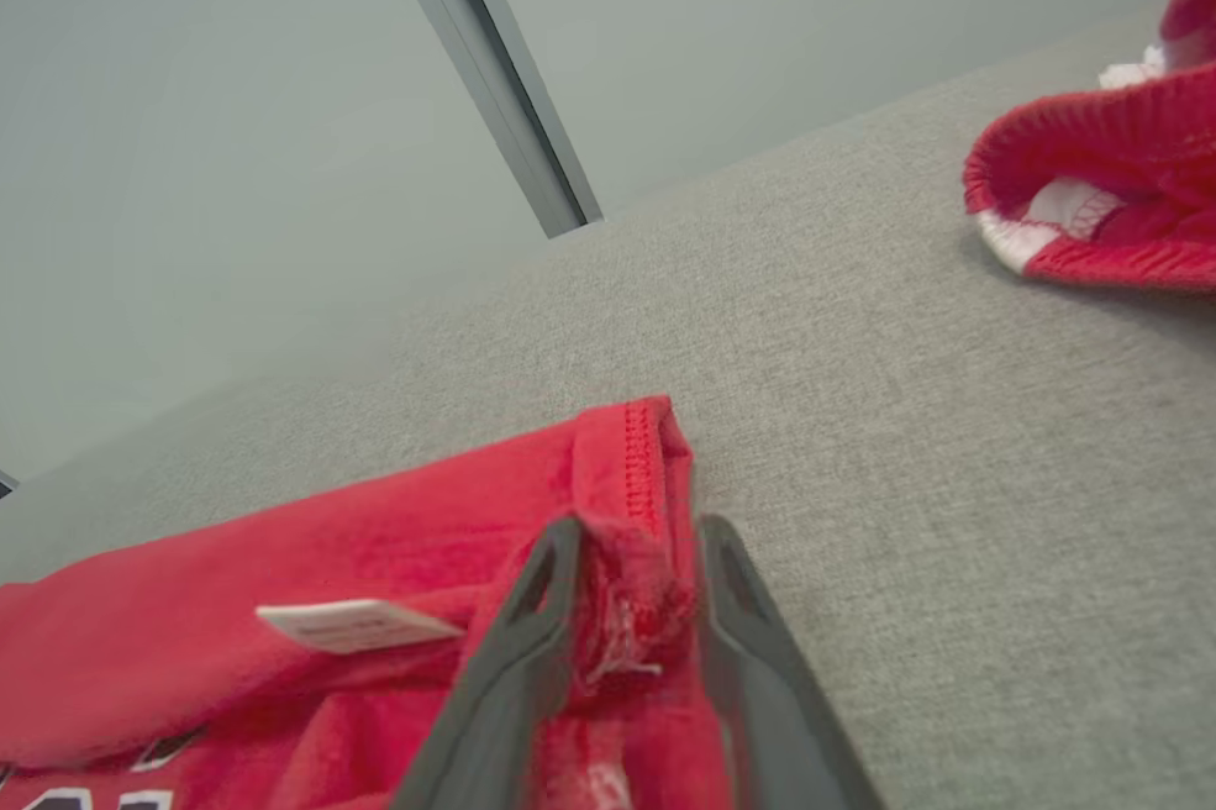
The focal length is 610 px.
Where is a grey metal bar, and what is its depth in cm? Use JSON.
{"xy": [509, 109], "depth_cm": 58.6}
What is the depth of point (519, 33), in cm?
53.7
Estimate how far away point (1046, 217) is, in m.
0.15
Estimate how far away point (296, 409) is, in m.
0.28
